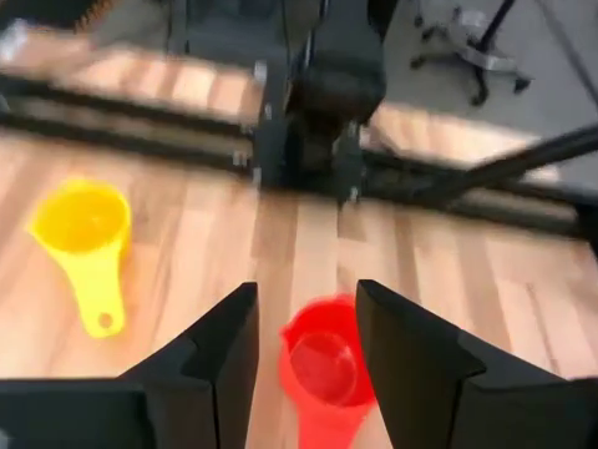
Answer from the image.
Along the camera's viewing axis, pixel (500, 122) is 181.4 cm out.
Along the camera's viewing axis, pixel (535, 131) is 183.3 cm out.
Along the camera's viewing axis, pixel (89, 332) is 28.5 cm out.
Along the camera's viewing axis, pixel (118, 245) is 31.1 cm out.
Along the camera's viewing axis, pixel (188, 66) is 53.0 cm out.
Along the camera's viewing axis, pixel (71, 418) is 3.4 cm out.
